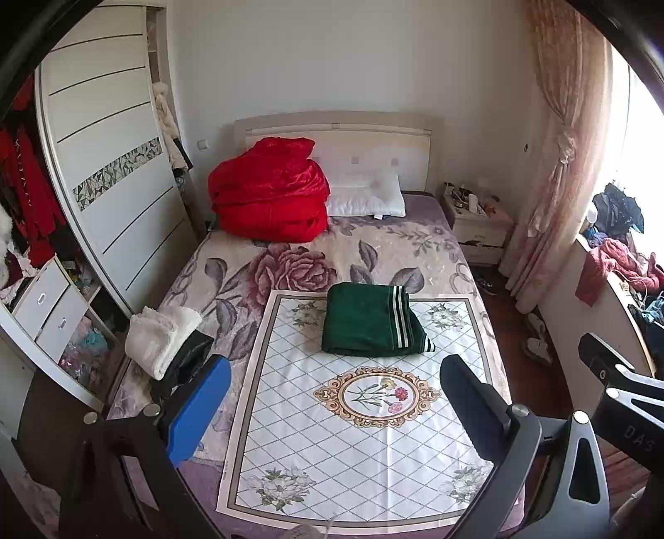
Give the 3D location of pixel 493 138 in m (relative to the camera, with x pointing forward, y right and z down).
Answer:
(1.347, 1.147, -1.014)

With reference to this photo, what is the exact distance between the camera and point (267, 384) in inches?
26.15

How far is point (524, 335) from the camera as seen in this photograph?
1.439 meters

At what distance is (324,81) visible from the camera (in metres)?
1.237

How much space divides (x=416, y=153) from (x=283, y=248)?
3.489ft

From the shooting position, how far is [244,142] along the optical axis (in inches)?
59.49

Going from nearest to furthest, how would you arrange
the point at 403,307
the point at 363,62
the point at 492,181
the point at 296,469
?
1. the point at 296,469
2. the point at 403,307
3. the point at 363,62
4. the point at 492,181

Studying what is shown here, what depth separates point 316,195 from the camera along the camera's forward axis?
1.202m

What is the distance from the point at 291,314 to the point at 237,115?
1.508 metres

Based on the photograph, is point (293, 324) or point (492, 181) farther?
point (492, 181)

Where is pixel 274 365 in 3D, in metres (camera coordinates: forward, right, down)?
(0.731, -0.181, 0.263)

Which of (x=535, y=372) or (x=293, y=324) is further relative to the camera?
(x=535, y=372)

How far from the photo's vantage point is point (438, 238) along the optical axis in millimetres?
1230

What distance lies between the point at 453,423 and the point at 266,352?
589mm

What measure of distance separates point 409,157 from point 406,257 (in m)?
0.789

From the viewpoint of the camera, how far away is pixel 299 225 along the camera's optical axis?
3.818 ft

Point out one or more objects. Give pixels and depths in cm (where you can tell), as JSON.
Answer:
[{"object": "bedroom bed", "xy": [415, 236], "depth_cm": 123.6}, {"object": "patterned cloth", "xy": [365, 415]}, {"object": "green garment", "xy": [369, 321], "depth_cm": 67.0}]

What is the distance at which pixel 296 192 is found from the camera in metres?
1.122
